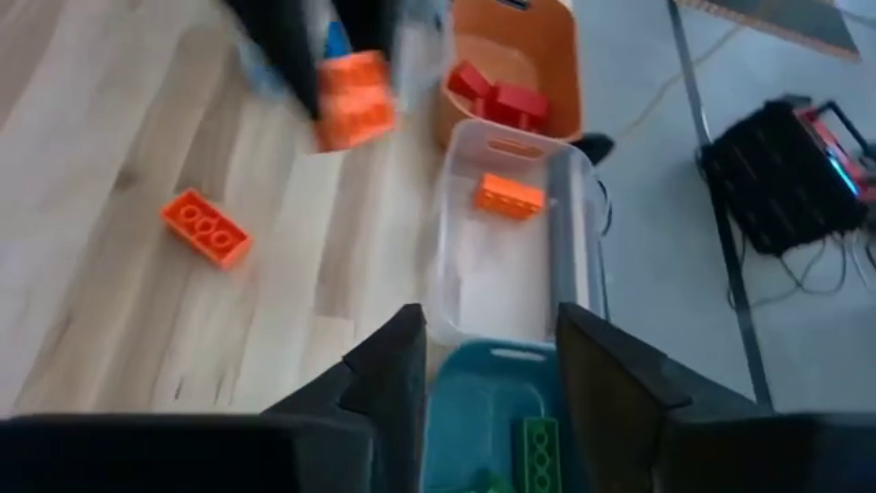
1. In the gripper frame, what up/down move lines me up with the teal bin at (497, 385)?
Down 0.197 m.
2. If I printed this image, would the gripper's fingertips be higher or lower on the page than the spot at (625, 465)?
Higher.
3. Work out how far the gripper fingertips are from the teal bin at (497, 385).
0.307 m.
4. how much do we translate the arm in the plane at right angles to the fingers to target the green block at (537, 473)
Right 0.066 m / down 0.242 m.
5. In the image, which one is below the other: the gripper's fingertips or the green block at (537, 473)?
The green block at (537, 473).
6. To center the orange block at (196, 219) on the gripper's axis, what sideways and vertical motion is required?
Left 0.209 m / down 0.047 m.
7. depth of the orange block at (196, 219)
0.354 m.
